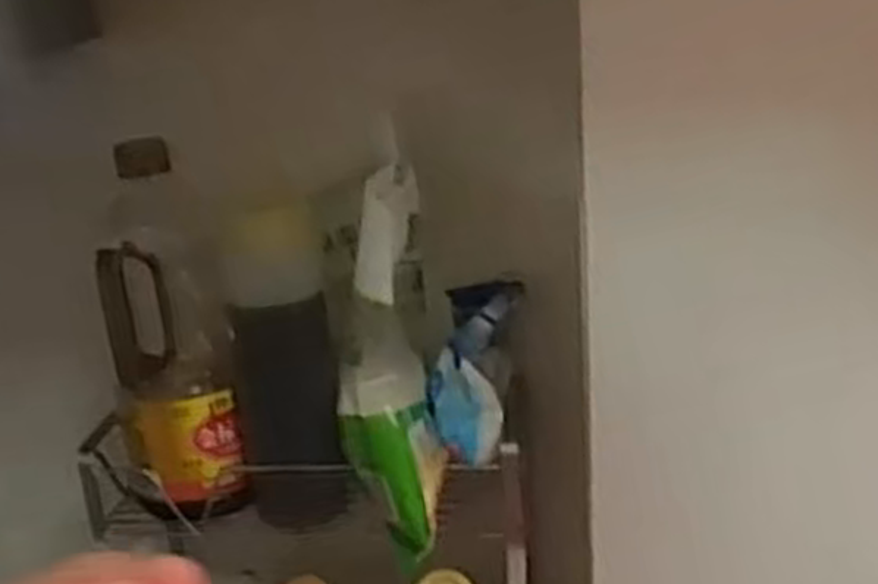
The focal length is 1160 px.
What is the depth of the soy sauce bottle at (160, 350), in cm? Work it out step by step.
Endpoints: (128, 139), (197, 517)
Real size ≈ 25.7 cm
Size in pixels = sqrt((197 - 128)^2 + (517 - 139)^2) = 384 px
Depth = focal length * real size / size in pixels = 1160 * 25.7 / 384 = 77.6 cm
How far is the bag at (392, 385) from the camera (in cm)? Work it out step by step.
Endpoints: (376, 168), (418, 564)
Real size ≈ 24.0 cm
Size in pixels = sqrt((418 - 376)^2 + (564 - 168)^2) = 398 px
Depth = focal length * real size / size in pixels = 1160 * 24.0 / 398 = 69.9 cm
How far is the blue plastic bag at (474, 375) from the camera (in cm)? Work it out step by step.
Endpoints: (484, 284), (463, 466)
Real size ≈ 12.0 cm
Size in pixels = sqrt((484 - 463)^2 + (466 - 284)^2) = 183 px
Depth = focal length * real size / size in pixels = 1160 * 12.0 / 183 = 76.1 cm
